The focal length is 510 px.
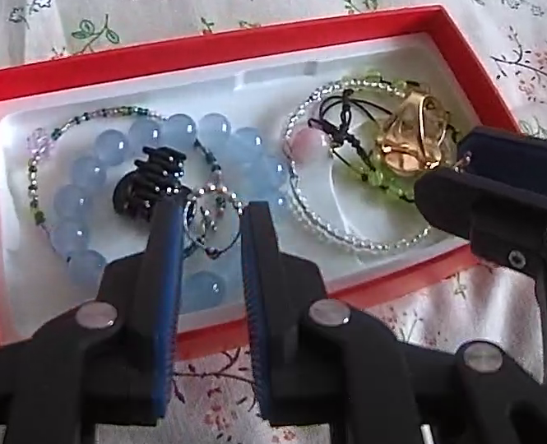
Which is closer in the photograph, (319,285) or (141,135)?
(319,285)

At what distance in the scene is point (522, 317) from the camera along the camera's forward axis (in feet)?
0.64

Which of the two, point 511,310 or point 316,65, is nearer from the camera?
point 316,65

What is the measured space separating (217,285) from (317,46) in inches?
3.71

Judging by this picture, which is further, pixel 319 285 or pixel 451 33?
pixel 451 33

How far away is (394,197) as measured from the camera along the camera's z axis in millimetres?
171

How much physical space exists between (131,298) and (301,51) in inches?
4.75

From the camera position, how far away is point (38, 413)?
0.202 feet

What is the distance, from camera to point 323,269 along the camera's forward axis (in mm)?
157

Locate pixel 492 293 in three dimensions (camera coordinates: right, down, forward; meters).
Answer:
(0.091, 0.034, 0.198)

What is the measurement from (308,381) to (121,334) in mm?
31

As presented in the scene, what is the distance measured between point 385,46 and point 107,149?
0.364ft

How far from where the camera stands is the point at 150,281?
0.09 m

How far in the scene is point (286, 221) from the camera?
15.8 cm

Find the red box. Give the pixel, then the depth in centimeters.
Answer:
[98, 80], 15.5 centimeters

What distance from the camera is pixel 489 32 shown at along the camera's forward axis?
0.818ft

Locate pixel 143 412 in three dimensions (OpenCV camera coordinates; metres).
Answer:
(-0.019, 0.031, 0.074)

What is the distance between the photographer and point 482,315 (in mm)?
195
